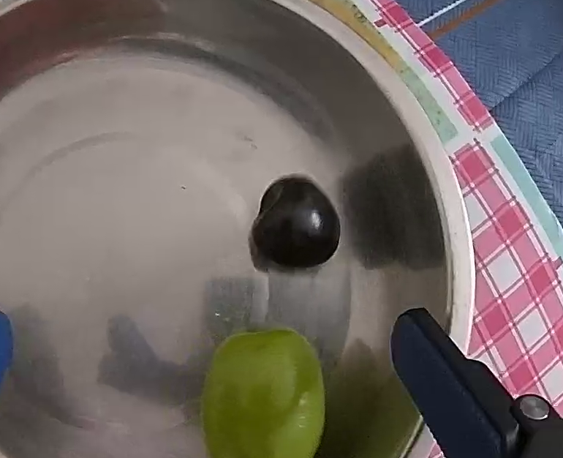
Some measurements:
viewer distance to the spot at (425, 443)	116mm
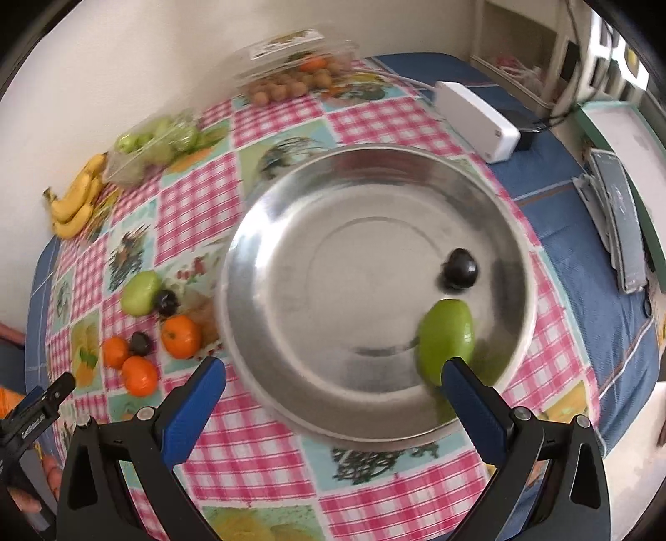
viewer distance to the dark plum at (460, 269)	167mm
